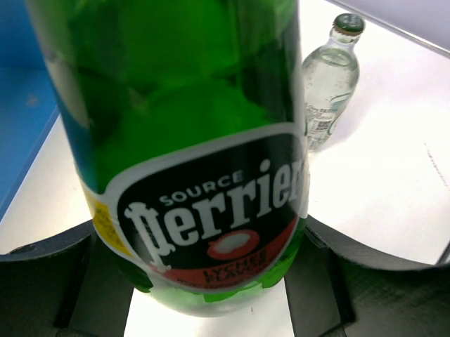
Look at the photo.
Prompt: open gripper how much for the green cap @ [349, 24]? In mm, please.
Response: About 27 mm.

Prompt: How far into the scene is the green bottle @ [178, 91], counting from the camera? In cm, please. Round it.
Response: About 6 cm.

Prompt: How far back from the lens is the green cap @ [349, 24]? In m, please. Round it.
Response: About 0.24 m.

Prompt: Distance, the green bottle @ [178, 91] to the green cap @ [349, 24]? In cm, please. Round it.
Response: About 25 cm.

